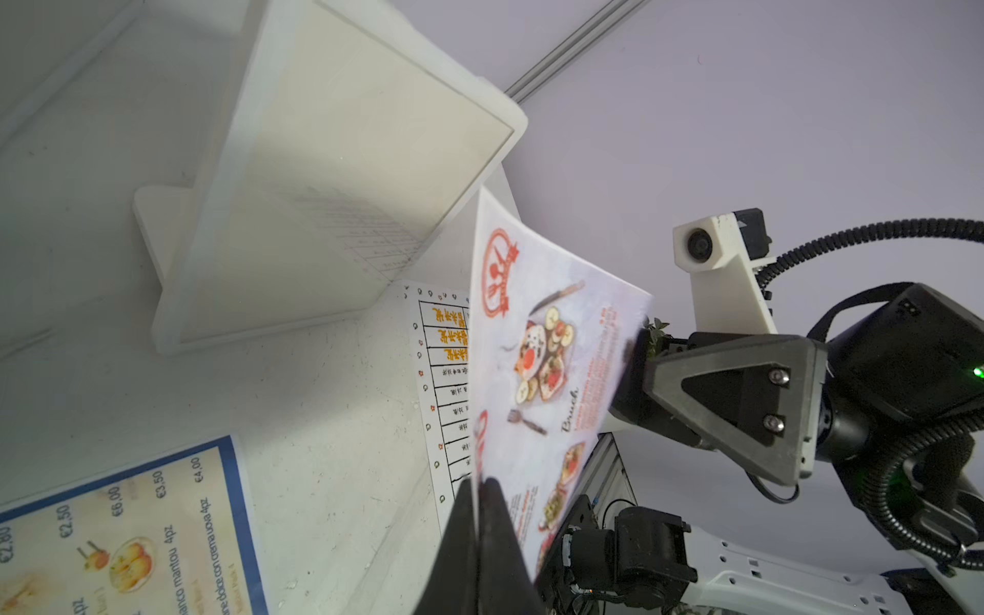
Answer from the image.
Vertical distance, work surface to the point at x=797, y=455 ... 28.1 cm
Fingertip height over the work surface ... 20.8 cm
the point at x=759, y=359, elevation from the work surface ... 28.0 cm
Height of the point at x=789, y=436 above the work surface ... 28.1 cm
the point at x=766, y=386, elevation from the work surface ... 27.9 cm
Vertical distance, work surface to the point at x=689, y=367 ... 25.4 cm
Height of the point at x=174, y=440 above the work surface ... 0.0 cm
